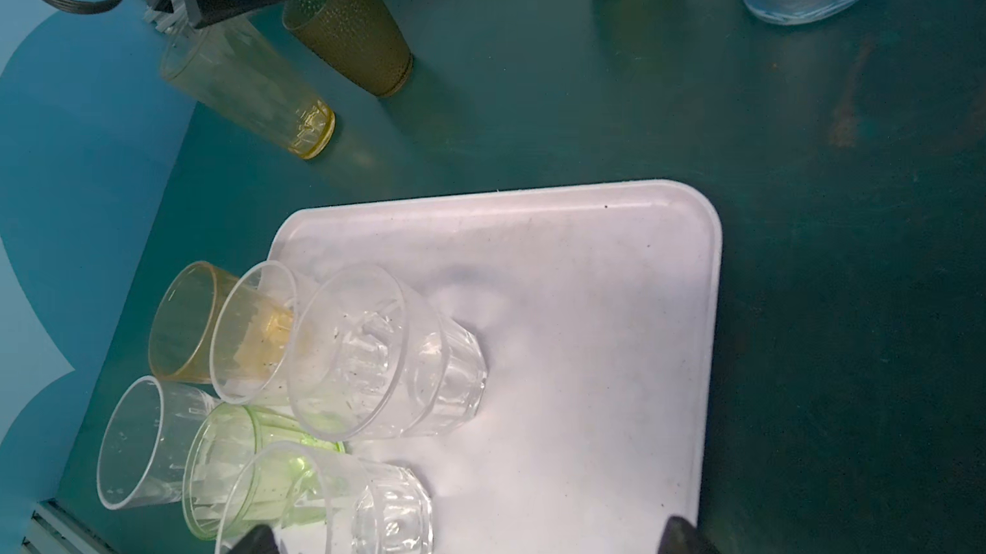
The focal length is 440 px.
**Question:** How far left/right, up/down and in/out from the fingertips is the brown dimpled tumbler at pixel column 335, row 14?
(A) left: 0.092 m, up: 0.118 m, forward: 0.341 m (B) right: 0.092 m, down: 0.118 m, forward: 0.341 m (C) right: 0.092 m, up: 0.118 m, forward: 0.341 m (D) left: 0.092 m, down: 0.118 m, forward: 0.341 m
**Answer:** A

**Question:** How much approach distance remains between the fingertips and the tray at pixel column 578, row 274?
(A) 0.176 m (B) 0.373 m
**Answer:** A

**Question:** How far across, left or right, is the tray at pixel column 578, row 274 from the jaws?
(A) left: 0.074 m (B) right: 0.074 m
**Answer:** B

